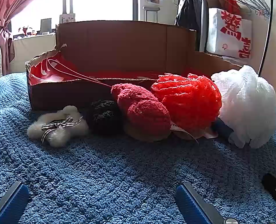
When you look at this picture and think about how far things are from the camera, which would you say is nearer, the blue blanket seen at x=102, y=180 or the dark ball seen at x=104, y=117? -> The blue blanket
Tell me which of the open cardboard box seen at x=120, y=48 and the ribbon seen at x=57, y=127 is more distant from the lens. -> The open cardboard box
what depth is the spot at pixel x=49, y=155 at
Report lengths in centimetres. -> Around 14cm
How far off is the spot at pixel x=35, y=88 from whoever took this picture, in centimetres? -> Around 19cm
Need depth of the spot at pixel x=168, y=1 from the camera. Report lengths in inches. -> Around 69in
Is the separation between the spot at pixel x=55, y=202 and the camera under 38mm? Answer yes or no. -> No
